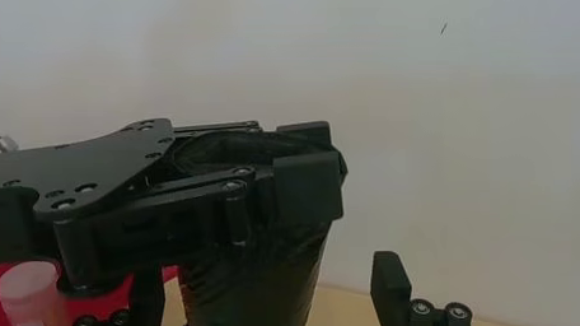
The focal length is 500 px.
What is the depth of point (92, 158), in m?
0.160
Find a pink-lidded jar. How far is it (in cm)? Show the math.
Pixel: (32, 302)
Opposite edges: (10, 321), (65, 302)
Size in the image = √((65 − 10)² + (321 − 302)²) = 58 px
Physical size ≈ 4.7 cm
Distance from the camera = focal length × physical size ÷ size in the image = 500 × 4.7 ÷ 58 = 40.5 cm
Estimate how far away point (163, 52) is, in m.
0.375
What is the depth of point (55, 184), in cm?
14.2
